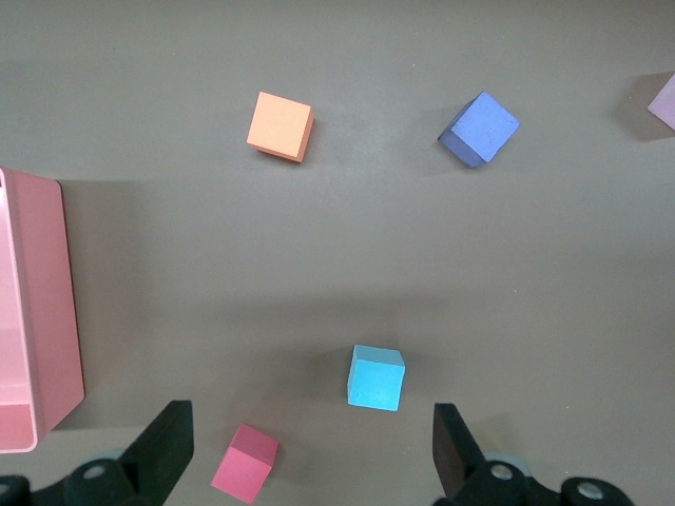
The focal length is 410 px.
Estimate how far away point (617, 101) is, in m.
0.520
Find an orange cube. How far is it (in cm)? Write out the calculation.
Position in the image: (282, 121)
Edge pixels: (254, 119), (308, 135)
Apparent span = √((308 - 254)² + (135 - 119)²) = 56 px
Actual span ≈ 6.3 cm
Distance from the camera = focal length · actual span / apparent span = 410 · 6.3 / 56 = 46.1 cm
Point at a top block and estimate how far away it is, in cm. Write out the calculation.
Position in the image: (481, 129)
Edge pixels: (459, 113), (499, 148)
Apparent span = √((499 - 459)² + (148 - 113)²) = 53 px
Actual span ≈ 6.0 cm
Distance from the camera = focal length · actual span / apparent span = 410 · 6.0 / 53 = 46.4 cm
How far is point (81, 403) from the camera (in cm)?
55.4
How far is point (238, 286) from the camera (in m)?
0.539
